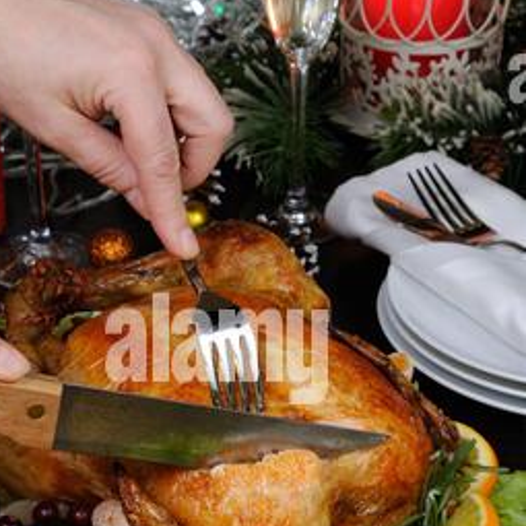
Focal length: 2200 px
**dist the roast chicken seen at (221, 504) to the dinner fork seen at (225, 347)?**
roughly 0.10 m

**What's the depth of the dinner fork seen at (225, 347) in this frame?**
1.22 m from the camera.

**What distance separates the roast chicken from the camera?**
The depth is 1.18 m.

